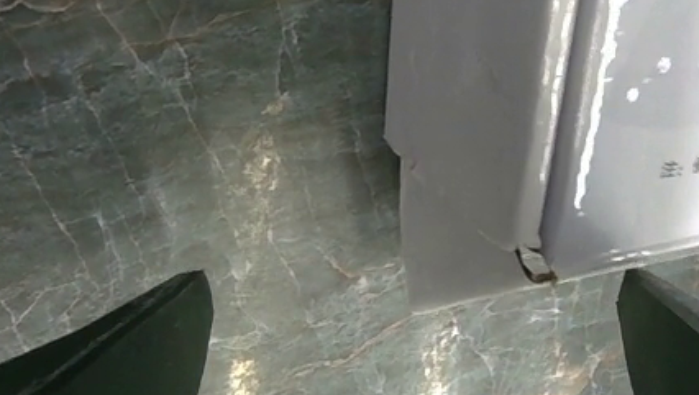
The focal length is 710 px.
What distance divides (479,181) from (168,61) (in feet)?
0.227

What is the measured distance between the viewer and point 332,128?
0.173 metres

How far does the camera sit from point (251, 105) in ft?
0.534

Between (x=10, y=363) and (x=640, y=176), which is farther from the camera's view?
(x=640, y=176)

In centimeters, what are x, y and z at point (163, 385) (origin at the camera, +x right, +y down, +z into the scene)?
(-3.1, 3.2, 12.5)

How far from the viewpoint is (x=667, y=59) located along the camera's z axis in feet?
0.383

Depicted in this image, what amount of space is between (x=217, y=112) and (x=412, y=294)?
7.5 centimetres

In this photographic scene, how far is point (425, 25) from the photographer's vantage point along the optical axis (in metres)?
0.148

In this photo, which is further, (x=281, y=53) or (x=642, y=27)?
(x=281, y=53)

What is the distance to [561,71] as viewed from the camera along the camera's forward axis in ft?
0.372

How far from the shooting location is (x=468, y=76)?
0.132 metres

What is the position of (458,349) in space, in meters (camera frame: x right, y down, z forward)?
(0.035, 0.049, 0.225)

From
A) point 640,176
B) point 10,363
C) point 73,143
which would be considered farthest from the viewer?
point 73,143

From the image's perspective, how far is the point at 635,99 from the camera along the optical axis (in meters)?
0.118

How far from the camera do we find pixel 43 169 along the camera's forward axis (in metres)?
0.152

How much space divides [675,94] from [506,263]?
0.044 meters

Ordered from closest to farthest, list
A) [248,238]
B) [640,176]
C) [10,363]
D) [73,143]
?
[10,363]
[640,176]
[73,143]
[248,238]

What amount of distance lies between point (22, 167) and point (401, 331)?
0.112 metres

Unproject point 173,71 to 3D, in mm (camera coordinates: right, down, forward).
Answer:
(-36, -26, 153)

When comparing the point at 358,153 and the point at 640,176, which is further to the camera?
the point at 358,153

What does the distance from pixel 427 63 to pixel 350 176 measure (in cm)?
4.3

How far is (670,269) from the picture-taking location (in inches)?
9.88
